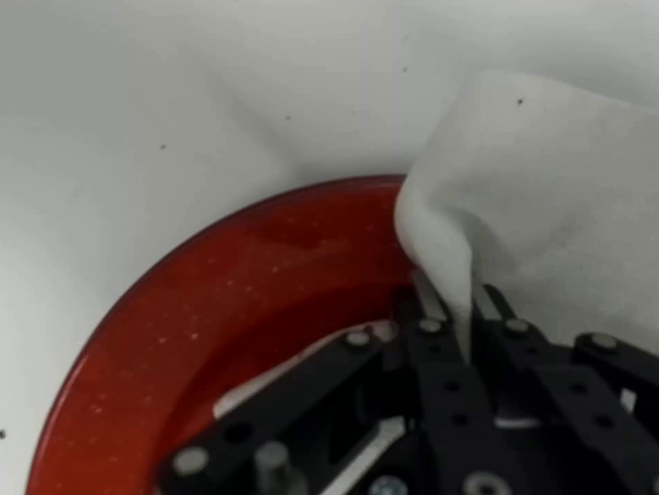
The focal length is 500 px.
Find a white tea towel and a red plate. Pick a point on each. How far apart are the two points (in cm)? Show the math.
White tea towel: at (603, 205), depth ≈ 16.9 cm
Red plate: at (288, 273), depth ≈ 17.7 cm
Offset across the image ≈ 10.9 cm
Depth offset = 17.7 - 16.9 = 0.8 cm
Straight-line distance = sqrt(offset across the image^2 + depth offset^2) = sqrt(10.9^2 + 0.8^2) = 10.9 cm
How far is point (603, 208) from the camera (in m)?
0.17
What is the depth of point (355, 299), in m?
0.19
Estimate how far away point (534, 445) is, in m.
0.09
